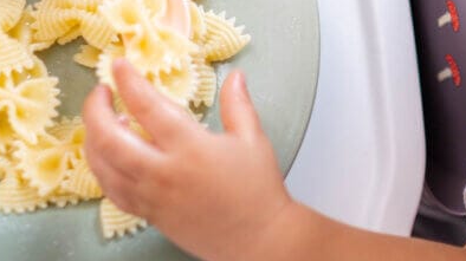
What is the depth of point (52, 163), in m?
0.594
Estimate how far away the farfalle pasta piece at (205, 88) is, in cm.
61.7
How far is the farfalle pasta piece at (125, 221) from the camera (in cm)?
58.5
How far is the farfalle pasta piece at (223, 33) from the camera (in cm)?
61.8
